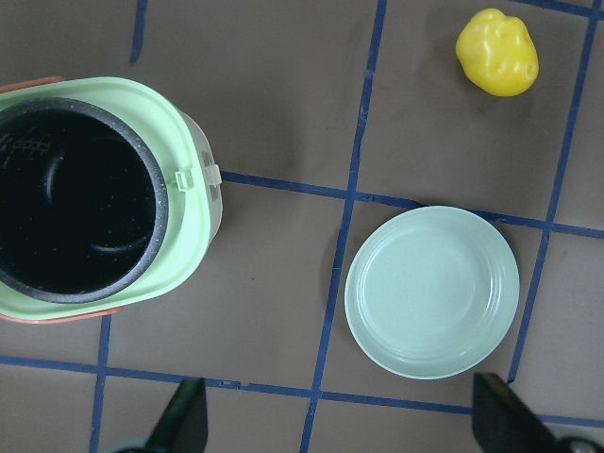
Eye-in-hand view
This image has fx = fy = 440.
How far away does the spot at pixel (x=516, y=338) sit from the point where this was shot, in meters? Roughly 0.536 m from the viewpoint.
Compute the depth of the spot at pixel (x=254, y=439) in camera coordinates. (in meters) Looks like 0.526 m.
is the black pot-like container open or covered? it's open, you can see right inside it.
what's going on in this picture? a gripper is over a gray surface with blue lines, where there's a round pale plate, a yellow pepper and a black pot-like container with a light green rim.
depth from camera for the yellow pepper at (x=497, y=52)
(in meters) It's 0.439 m away.
